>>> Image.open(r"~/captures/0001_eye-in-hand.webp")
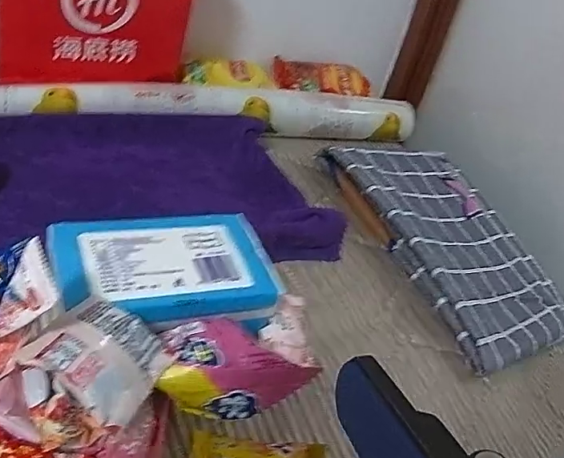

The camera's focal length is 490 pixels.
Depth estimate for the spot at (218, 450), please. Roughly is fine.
Estimated at 280 mm.
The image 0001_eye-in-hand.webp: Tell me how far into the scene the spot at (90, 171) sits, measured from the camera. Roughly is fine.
The spot at (90, 171) sits about 472 mm away.
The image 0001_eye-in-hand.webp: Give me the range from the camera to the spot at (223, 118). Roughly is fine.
579 mm from the camera.
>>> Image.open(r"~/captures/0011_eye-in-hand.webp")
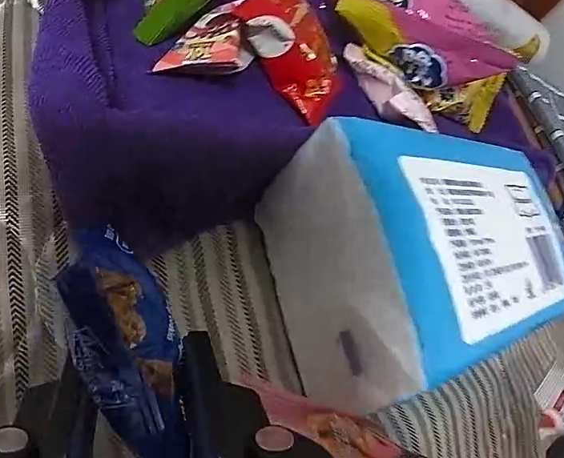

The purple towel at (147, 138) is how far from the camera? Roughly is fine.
131 mm.
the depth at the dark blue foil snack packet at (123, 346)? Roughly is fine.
It's roughly 96 mm from the lens.
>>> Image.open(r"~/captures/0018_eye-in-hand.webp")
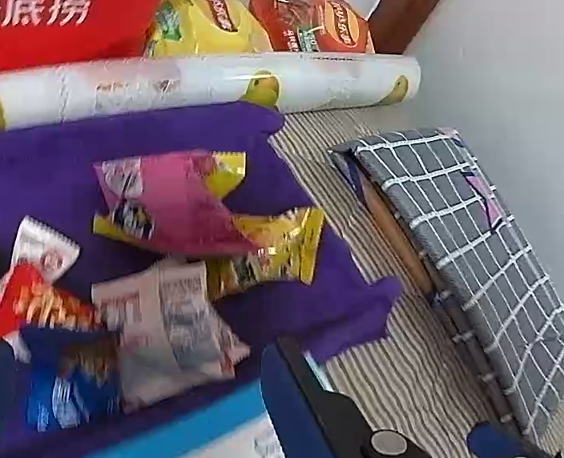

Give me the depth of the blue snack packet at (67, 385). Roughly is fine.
I'd say 211 mm.
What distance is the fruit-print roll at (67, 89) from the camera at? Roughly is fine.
It's roughly 290 mm from the lens.
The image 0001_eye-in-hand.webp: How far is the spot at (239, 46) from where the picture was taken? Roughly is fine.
Somewhere near 724 mm.
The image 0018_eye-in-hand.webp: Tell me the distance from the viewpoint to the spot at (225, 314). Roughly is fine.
Looks like 313 mm.
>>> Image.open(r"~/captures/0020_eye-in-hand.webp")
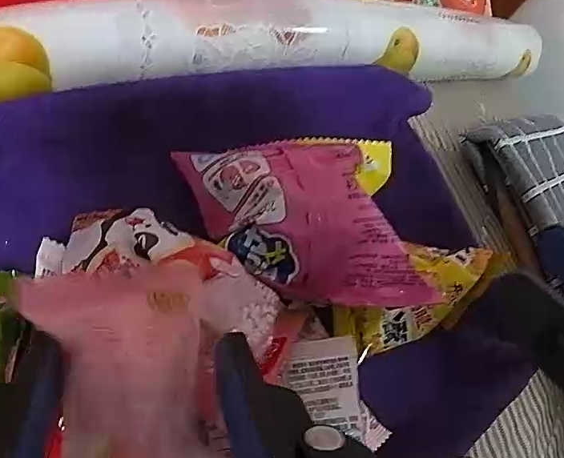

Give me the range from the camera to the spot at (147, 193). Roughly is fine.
It's roughly 211 mm from the lens.
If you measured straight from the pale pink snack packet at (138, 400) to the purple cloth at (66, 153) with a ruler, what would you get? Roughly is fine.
approx 121 mm
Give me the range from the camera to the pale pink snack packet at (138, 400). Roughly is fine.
Estimated at 105 mm.
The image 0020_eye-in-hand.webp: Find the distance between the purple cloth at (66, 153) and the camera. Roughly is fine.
It's about 186 mm away.
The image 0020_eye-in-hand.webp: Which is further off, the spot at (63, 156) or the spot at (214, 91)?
The more distant is the spot at (214, 91).
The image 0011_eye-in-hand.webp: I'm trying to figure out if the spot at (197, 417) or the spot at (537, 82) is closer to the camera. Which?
The spot at (197, 417) sits closer.
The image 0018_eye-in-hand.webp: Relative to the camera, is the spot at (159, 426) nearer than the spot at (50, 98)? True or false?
True.
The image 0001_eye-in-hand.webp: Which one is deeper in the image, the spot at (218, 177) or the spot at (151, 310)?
That would be the spot at (218, 177).
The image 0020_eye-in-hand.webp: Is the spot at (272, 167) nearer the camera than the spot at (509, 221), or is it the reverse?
The spot at (272, 167), I think.
